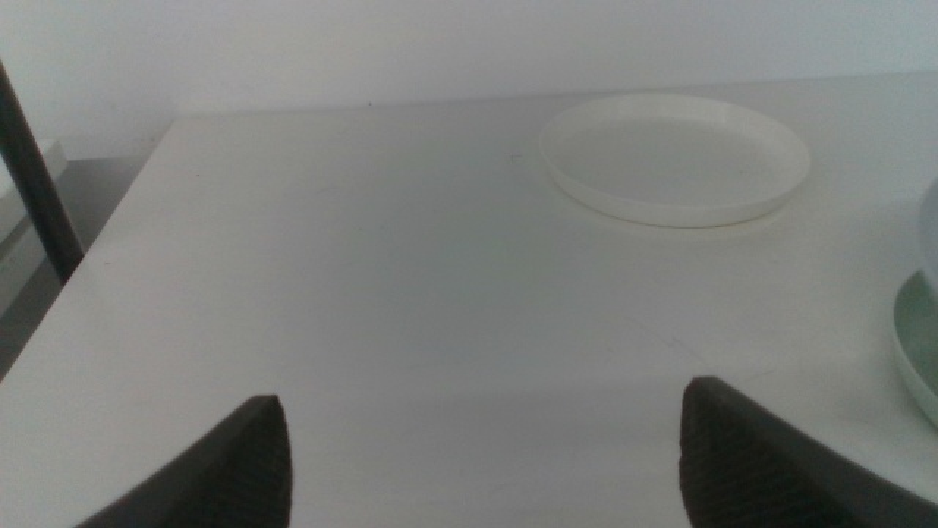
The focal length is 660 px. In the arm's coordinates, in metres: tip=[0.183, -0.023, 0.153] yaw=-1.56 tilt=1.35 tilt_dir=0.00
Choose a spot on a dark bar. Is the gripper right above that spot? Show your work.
Dark bar: pixel (31, 176)
Where the gripper would land: below the image
Error right in the image ≈ -0.252 m
Error up in the image ≈ 0.267 m
Image right, in the arm's axes = (cos(yaw), sin(yaw)) = (cos(-1.56), sin(-1.56)) = (0.011, -1.000)
Image up, in the arm's axes = (-sin(yaw), cos(yaw)) = (1.000, 0.011)
Move = error right × image right + error up × image up = -0.252 × (0.011, -1.000) + 0.267 × (1.000, 0.011) = (0.264, 0.255) m
Target = tip + move = (0.183, -0.023) + (0.264, 0.255) = (0.447, 0.232) m
Length of the move = √(0.264² + 0.255²) = 0.367 m
Lined up (within 0.02 m)? 0.367 ≥ 0.02, so no
